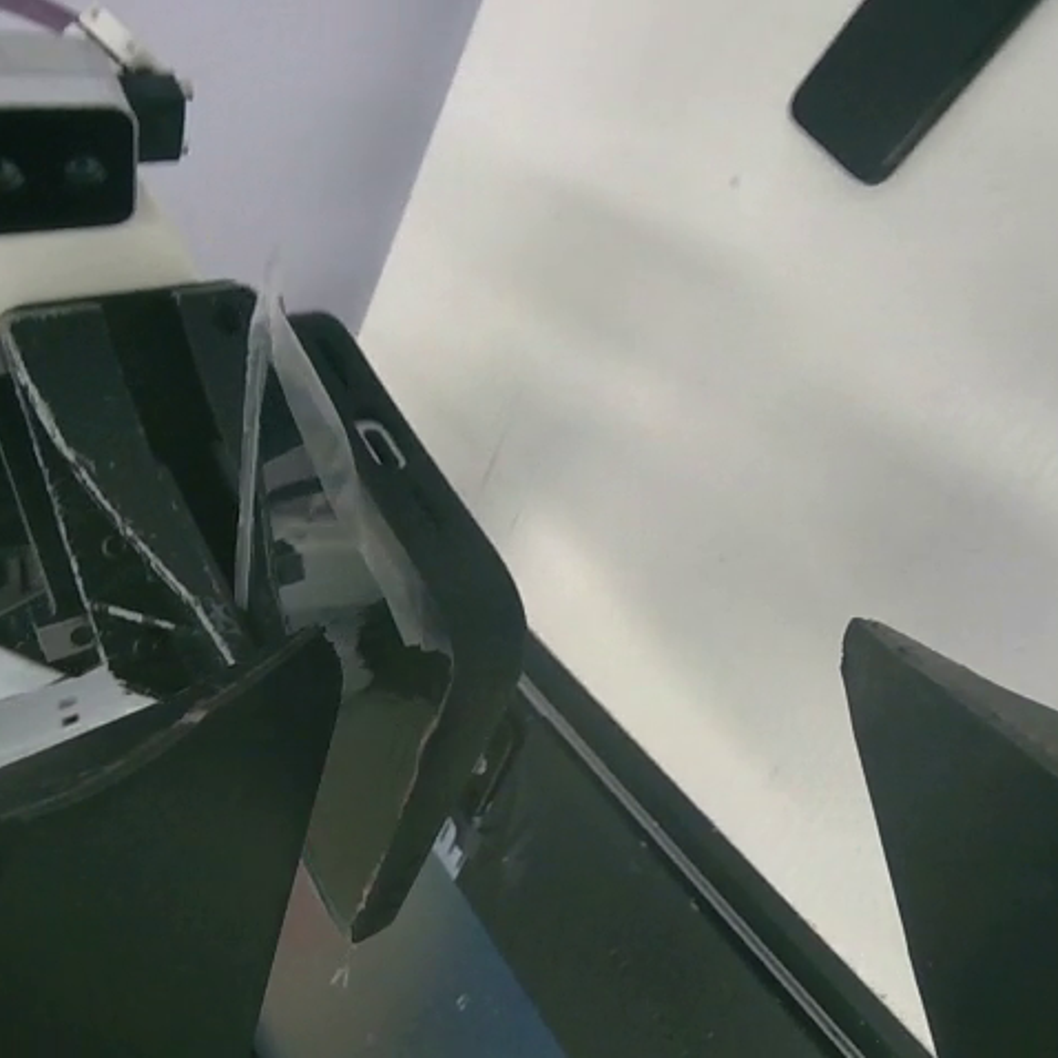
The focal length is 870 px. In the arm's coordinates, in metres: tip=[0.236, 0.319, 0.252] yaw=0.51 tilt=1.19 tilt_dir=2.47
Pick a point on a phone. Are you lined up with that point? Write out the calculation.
Phone: pixel (908, 52)
Spot straight below the gripper: (1033, 653)
Gap right in the picture: about -0.025 m
Gap up in the picture: about 0.255 m
Picture right, in the arm's axes = (cos(yaw), sin(yaw)) = (cos(0.51), sin(0.51)) = (0.873, 0.488)
Picture up, in the arm's axes = (-sin(yaw), cos(yaw)) = (-0.488, 0.873)
Move = gap right * picture right + gap up * picture up = -0.025 * (0.873, 0.488) + 0.255 * (-0.488, 0.873) = (-0.146, 0.210) m
Goal = tip + move = (0.236, 0.319) + (-0.146, 0.210) = (0.090, 0.529) m
Distance to move = sqrt((-0.146)^2 + 0.210^2) = 0.256 m
Lined up (within 0.02 m)? 0.256 >= 0.02, so no
